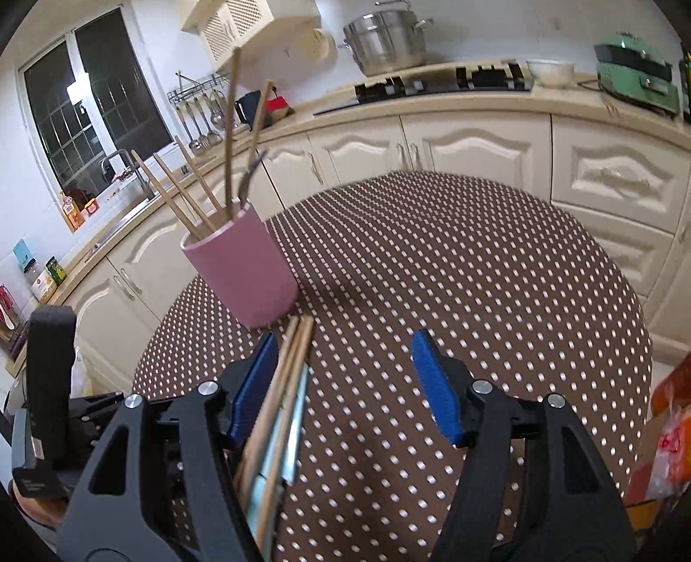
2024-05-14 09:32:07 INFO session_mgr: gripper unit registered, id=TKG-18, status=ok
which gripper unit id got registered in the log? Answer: TKG-18
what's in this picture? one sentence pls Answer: A gripper camera view of a kitchen, with a pink cup of sticks and a few more sticks lying on a brown polka-dot surface.
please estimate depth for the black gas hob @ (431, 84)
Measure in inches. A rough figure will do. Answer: 24 in
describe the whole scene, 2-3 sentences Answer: A round-edged surface with a brown and white polka-dot cover fills the middle, holding a tilted-looking pink cup of chopstick-like sticks and a small bunch of wooden and pale blue pieces. Black gripper fingers with blue pads come in from the bottom. Behind it are cream cabinets and a counter with a steel pot, a black hob, a green appliance and a sink under a dark window.
